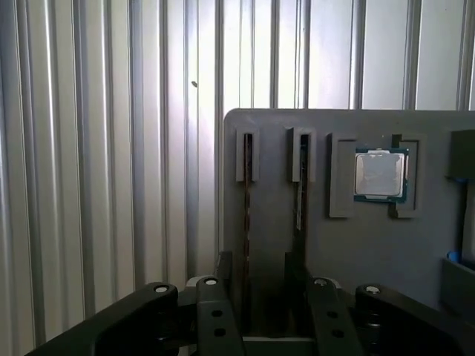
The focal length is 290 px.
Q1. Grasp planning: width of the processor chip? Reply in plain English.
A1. To grasp the processor chip, the gripper must open about 33 mm.

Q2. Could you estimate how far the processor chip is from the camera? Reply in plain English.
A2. The z-distance from the camera to the processor chip is 199 mm.

